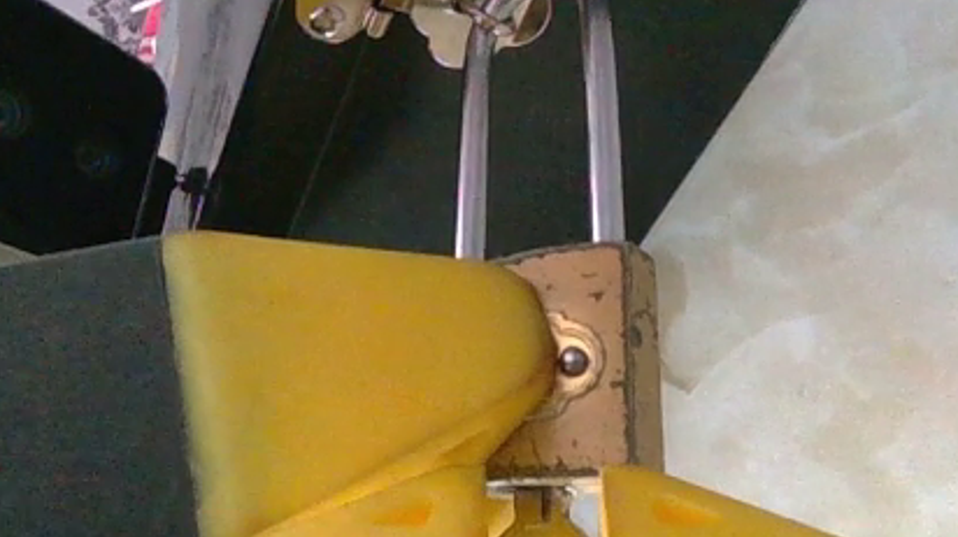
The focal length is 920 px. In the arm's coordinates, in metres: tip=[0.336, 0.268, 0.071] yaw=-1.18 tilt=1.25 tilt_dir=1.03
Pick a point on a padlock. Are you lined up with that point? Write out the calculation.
Padlock: pixel (596, 421)
Where the gripper would land if it went straight down: (543, 511)
Gap right in the picture ≈ 0.003 m
Gap up in the picture ≈ 0.010 m
Picture right, in the arm's axes = (cos(yaw), sin(yaw)) = (cos(-1.18), sin(-1.18)) = (0.381, -0.925)
Picture up, in the arm's axes = (-sin(yaw), cos(yaw)) = (0.925, 0.381)
Move = gap right · picture right + gap up · picture up = 0.003 · (0.381, -0.925) + 0.010 · (0.925, 0.381) = (0.010, 0.001) m
Target = tip + move = (0.336, 0.268) + (0.010, 0.001) = (0.346, 0.269) m
Distance to move = √(0.010² + 0.001²) = 0.010 m
Lined up (within 0.02 m)? 0.010 < 0.02, so yes
